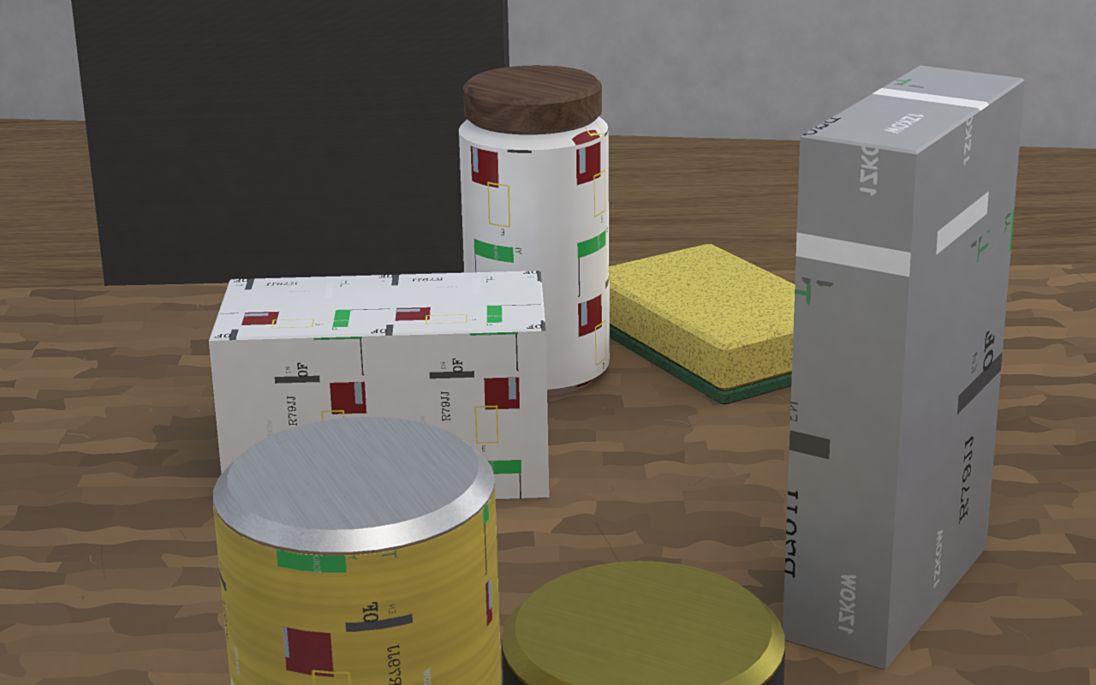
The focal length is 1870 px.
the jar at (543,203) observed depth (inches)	30
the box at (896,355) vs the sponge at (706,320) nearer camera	box
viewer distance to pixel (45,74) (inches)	167
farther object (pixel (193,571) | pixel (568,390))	pixel (568,390)
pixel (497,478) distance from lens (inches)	28
